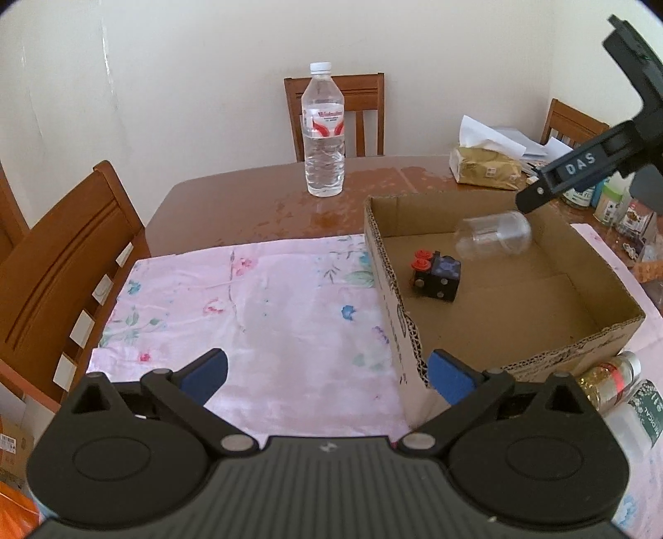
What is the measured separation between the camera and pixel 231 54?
0.892m

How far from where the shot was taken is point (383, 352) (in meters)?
0.272

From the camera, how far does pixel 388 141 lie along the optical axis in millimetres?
1216

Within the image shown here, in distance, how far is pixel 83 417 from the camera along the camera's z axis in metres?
0.054

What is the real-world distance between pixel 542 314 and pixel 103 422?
350 millimetres

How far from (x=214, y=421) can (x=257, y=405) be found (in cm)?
18.3

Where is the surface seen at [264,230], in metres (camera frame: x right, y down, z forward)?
(-0.091, -0.070, 0.434)

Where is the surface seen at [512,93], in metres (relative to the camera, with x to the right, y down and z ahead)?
(0.871, -0.877, 1.067)

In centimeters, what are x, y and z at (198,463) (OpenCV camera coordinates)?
(-2.6, 3.7, 5.0)

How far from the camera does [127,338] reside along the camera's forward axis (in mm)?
283

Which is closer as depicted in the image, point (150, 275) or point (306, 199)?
point (150, 275)

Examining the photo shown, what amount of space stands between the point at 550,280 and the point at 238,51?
3.940 feet

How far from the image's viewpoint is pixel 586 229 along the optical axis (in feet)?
1.323

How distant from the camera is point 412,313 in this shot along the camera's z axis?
0.928 feet

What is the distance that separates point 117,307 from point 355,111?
1078 millimetres

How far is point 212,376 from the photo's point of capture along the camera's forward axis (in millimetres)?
122

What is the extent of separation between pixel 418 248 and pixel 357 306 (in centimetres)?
11.4

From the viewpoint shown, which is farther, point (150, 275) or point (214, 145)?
point (214, 145)

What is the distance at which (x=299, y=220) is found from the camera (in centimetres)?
44.6

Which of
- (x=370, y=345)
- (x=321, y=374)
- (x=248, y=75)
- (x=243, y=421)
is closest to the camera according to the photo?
(x=243, y=421)

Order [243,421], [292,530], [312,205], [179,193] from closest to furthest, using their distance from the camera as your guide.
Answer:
[292,530] → [243,421] → [312,205] → [179,193]

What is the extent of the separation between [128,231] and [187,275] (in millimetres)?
223

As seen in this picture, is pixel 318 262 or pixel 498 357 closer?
pixel 498 357
